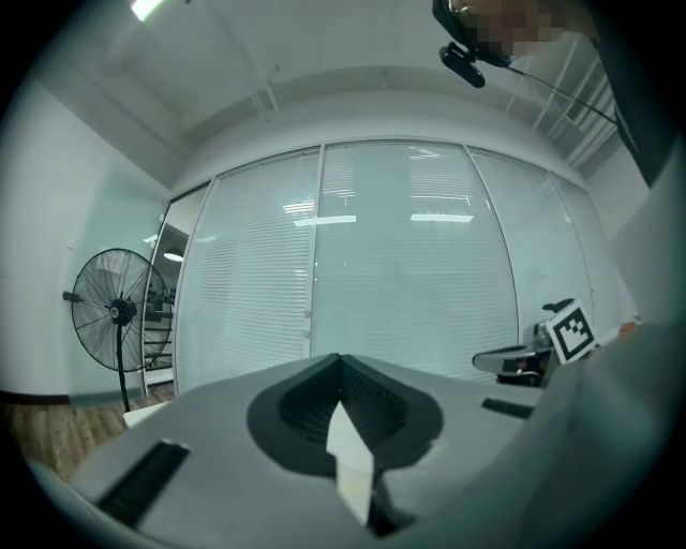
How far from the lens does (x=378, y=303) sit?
2.325ft

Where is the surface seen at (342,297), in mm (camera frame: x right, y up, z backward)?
(-2, -109, -739)

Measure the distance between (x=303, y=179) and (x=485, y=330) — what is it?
53.18 inches

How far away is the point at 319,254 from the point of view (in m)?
0.808

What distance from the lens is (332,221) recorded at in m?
0.847

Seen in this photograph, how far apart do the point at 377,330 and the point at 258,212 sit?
1.001 meters

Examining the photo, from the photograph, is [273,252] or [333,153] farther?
[333,153]

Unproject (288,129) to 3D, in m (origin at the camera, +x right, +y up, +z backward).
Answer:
(-0.495, 1.329, -1.147)

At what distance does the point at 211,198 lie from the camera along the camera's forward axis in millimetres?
1113

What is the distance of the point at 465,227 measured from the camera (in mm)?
737

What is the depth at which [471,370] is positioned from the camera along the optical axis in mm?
567

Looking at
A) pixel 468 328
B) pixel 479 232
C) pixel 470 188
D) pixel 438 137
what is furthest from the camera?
pixel 438 137

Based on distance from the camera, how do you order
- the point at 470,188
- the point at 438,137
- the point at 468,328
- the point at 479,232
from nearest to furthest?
the point at 468,328 < the point at 479,232 < the point at 470,188 < the point at 438,137

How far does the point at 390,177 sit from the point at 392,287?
0.672 meters

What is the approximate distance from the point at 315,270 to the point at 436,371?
0.737m

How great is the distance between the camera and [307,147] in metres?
1.031

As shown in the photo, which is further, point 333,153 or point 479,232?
point 333,153

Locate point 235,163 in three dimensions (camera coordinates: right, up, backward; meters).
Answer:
(-0.970, 0.997, -1.130)

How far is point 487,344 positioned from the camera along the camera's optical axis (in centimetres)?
58.3

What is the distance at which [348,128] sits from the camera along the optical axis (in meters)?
1.033

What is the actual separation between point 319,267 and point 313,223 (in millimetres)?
260

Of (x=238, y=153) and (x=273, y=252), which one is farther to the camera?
(x=238, y=153)

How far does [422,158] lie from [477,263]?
30.52 inches
